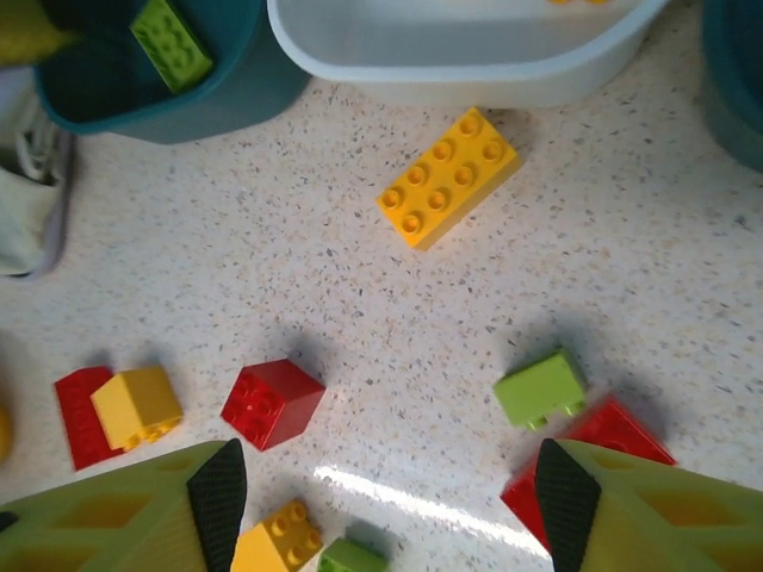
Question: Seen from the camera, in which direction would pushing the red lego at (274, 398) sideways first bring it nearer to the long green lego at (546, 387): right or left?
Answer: Right.

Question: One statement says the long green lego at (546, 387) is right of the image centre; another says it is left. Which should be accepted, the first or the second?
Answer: The first.

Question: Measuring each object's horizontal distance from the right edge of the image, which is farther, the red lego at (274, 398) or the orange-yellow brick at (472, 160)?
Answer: The red lego.

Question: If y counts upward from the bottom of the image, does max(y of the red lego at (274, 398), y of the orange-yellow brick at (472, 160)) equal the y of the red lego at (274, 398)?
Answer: No.

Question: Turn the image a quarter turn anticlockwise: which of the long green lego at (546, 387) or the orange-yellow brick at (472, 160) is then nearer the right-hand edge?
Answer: The long green lego.

